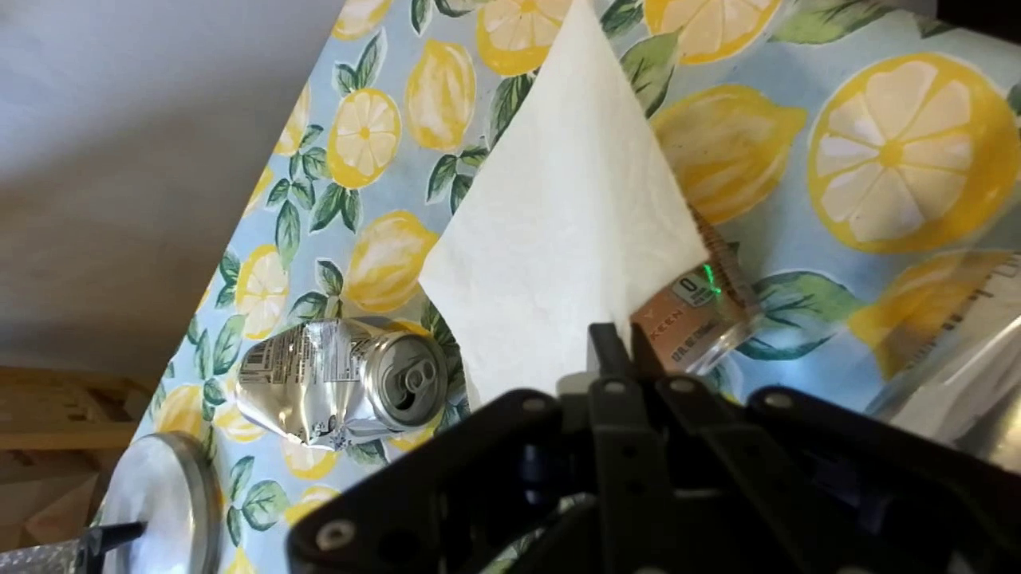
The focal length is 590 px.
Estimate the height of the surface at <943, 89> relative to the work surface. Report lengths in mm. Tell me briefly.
Relative to the work surface, the height of the surface at <943, 89> is 0 mm.
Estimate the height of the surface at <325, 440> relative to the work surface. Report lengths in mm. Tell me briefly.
Relative to the work surface, the height of the surface at <325, 440> is 27 mm.
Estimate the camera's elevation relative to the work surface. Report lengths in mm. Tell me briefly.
The camera is 275 mm above the work surface.
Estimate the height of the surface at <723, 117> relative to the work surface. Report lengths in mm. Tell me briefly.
The surface at <723, 117> is 0 mm above the work surface.
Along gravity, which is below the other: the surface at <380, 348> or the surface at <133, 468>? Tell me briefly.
Of the surface at <380, 348> and the surface at <133, 468>, the surface at <133, 468> is lower.
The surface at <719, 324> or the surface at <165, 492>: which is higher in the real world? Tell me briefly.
Of the surface at <719, 324> and the surface at <165, 492>, the surface at <719, 324> is higher.
